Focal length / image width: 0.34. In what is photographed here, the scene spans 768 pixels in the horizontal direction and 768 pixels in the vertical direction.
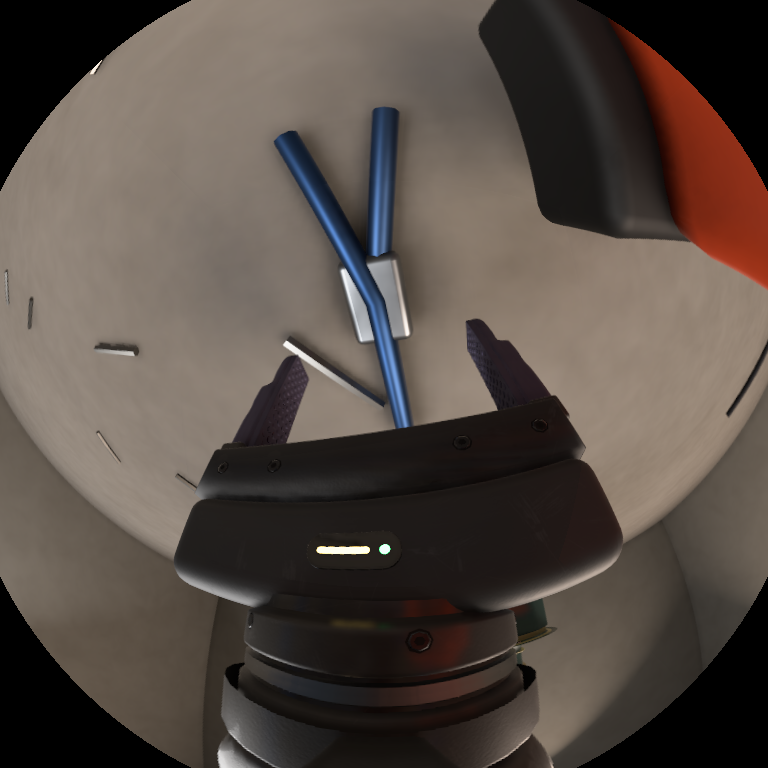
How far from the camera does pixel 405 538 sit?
43 mm

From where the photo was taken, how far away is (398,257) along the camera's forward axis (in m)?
0.139

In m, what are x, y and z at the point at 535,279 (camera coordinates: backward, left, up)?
(-0.157, -0.111, 0.077)

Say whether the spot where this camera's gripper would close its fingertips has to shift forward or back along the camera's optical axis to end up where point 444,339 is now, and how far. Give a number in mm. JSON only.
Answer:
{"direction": "forward", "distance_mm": 37}

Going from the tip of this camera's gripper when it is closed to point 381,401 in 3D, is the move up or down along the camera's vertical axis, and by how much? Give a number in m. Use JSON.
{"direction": "down", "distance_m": 0.034}

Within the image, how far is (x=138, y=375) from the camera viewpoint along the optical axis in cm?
20.4

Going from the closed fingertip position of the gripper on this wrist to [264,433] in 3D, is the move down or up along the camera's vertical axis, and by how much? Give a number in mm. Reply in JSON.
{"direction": "down", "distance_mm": 41}

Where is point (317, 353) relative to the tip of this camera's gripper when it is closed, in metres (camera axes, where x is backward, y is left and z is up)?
(-0.044, 0.050, 0.004)

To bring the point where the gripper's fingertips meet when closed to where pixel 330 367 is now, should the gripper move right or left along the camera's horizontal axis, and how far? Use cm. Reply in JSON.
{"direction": "left", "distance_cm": 4.0}

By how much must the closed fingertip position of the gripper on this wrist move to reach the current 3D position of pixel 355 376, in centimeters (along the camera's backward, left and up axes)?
(-5.7, 2.2, -1.4)

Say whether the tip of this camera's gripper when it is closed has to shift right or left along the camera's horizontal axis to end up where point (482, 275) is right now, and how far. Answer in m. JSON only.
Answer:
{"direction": "right", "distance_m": 0.069}

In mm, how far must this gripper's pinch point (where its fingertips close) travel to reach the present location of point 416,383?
70

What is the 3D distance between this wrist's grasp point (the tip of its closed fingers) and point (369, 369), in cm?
5.5

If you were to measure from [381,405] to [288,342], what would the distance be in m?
0.091

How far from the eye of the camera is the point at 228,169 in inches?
4.22

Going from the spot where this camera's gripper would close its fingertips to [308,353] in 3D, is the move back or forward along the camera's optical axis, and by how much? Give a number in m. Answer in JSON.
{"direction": "forward", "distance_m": 0.036}

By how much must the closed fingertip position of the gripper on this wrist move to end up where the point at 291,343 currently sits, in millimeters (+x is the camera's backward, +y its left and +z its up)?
(-29, 67, 10)

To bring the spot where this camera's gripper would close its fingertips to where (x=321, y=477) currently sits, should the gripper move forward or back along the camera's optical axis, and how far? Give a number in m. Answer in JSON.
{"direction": "back", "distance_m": 0.092}
